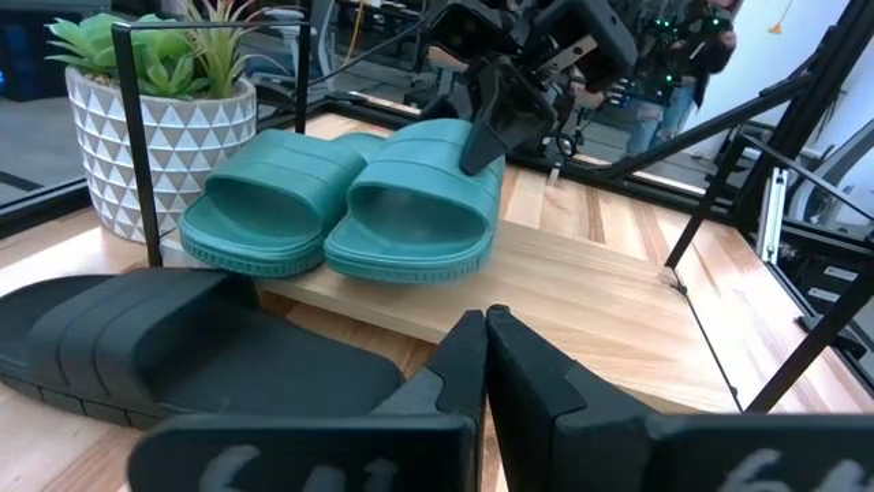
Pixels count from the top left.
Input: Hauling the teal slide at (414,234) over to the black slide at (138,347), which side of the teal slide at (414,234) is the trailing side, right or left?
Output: right
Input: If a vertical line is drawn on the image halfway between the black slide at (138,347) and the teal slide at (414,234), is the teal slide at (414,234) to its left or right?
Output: right
